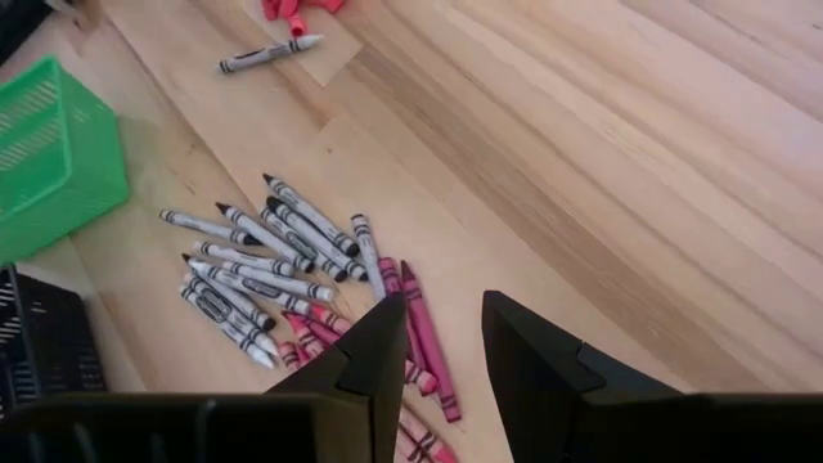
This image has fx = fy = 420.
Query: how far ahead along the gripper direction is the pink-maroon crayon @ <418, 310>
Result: 4.4 inches.
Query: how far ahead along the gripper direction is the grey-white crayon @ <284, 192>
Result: 6.9 inches.
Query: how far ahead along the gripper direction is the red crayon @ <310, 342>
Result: 4.3 inches.
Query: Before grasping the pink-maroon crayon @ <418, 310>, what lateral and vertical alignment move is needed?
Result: 0.2 inches to the left, then 2.7 inches down.
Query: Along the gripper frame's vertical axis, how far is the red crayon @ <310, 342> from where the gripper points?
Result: 3.5 inches down.
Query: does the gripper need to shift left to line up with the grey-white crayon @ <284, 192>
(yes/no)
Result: Yes.
